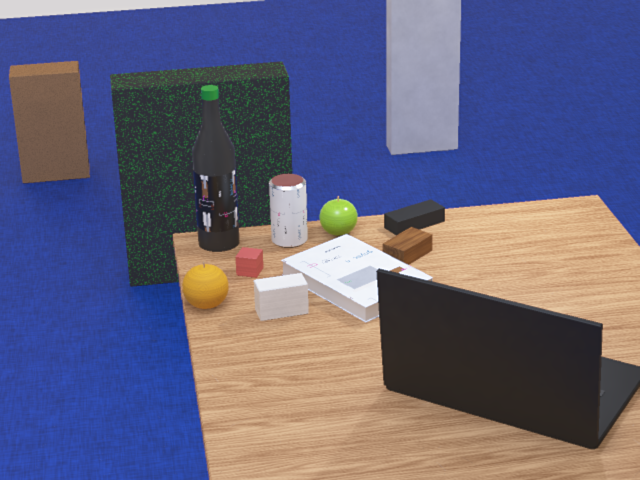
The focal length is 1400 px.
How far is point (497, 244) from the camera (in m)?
2.531
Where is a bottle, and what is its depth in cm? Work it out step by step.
Location: (215, 179)
Opposite edges: (209, 85), (219, 251)
Apparent span = sqrt((219 - 209)^2 + (251 - 85)^2) = 166 px
Physical span ≈ 30.6 cm
Depth = focal length * physical span / apparent span = 1400 * 30.6 / 166 = 258.1 cm
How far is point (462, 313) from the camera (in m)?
1.953
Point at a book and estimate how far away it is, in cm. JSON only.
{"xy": [347, 274], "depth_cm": 237.9}
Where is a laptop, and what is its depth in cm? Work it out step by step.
Location: (500, 360)
Opposite edges: (380, 332), (633, 395)
Apparent span = sqrt((633 - 380)^2 + (395 - 332)^2) = 261 px
Physical span ≈ 38.5 cm
Depth = focal length * physical span / apparent span = 1400 * 38.5 / 261 = 206.5 cm
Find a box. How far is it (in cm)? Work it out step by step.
Location: (414, 217)
Opposite edges: (384, 226), (444, 208)
Apparent span = sqrt((444 - 384)^2 + (226 - 208)^2) = 63 px
Physical span ≈ 11.9 cm
Depth = focal length * physical span / apparent span = 1400 * 11.9 / 63 = 264.4 cm
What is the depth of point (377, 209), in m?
4.754
